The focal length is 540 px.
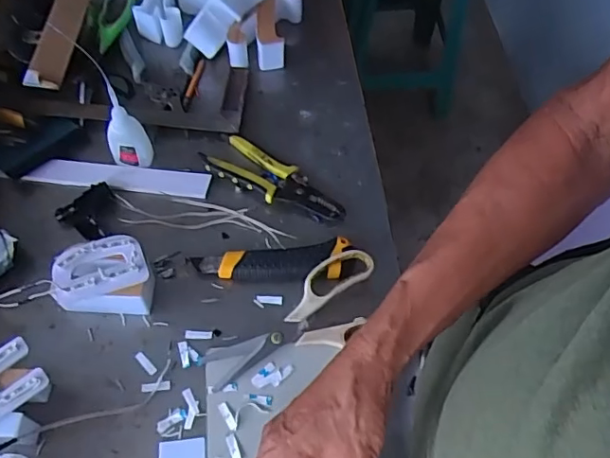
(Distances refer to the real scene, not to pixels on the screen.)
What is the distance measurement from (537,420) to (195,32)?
584 millimetres

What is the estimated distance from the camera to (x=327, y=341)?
49.9 cm

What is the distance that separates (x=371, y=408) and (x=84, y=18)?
652 millimetres

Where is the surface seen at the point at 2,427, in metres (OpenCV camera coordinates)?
(-0.240, 0.157, 0.426)

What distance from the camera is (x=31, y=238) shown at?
22.52 inches

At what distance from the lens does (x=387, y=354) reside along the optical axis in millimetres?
343

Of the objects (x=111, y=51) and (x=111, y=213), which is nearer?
(x=111, y=213)

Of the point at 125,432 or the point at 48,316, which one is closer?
the point at 125,432

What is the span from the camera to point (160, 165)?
1.999 ft

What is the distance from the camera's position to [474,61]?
1736 millimetres

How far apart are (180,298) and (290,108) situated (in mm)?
274

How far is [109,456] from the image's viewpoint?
0.455 metres

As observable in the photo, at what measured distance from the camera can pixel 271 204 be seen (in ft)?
1.926

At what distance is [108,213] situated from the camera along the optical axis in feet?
1.864

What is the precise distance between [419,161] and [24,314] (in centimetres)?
123.5

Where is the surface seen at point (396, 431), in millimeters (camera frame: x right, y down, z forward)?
(82, 182, 482)

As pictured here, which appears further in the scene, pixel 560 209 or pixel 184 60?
pixel 184 60

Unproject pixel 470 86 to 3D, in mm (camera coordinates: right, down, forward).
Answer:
(551, -475, 1791)

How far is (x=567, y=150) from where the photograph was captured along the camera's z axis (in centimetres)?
35.8

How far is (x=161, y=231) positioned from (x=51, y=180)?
14.2cm

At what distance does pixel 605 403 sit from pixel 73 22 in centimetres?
75.1

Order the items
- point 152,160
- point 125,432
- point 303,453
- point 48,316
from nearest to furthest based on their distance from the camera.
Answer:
point 303,453, point 125,432, point 48,316, point 152,160

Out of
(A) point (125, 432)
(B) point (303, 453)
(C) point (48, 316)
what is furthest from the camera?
(C) point (48, 316)
